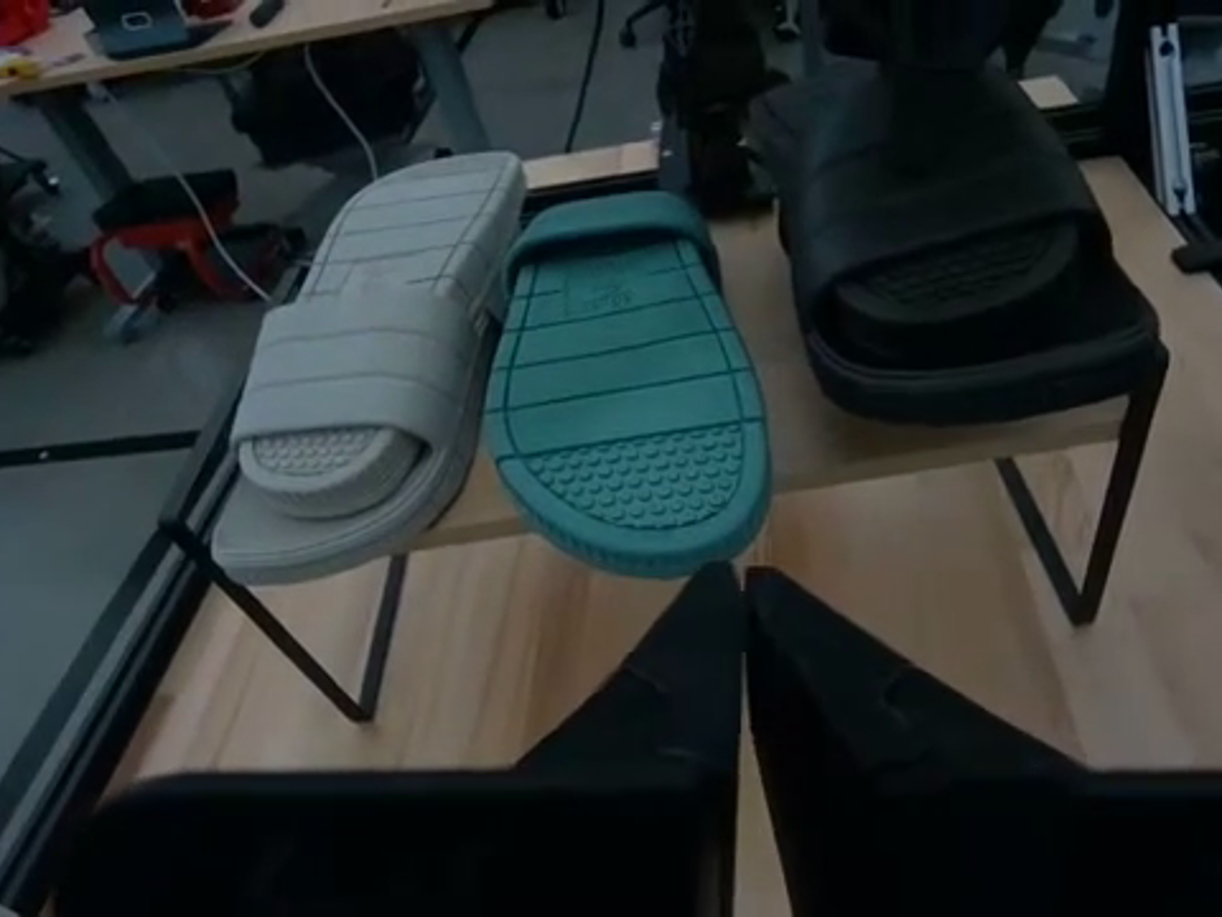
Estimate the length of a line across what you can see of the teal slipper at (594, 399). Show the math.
Actual span: about 10.2 cm
Endpoints: (487, 435), (744, 351)
Span in the image = sqrt((744 - 487)^2 + (435 - 351)^2) = 270 px
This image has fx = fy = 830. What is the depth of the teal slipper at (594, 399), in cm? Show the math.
Depth = focal length * actual span / span in the image = 830 * 10.2 / 270 = 31.4 cm
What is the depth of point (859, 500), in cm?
53.2
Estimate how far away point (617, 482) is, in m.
0.288
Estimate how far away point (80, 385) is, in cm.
279.6
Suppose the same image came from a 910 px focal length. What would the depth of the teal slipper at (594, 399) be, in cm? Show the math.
Depth = focal length * actual span / span in the image = 910 * 10.2 / 270 = 34.4 cm
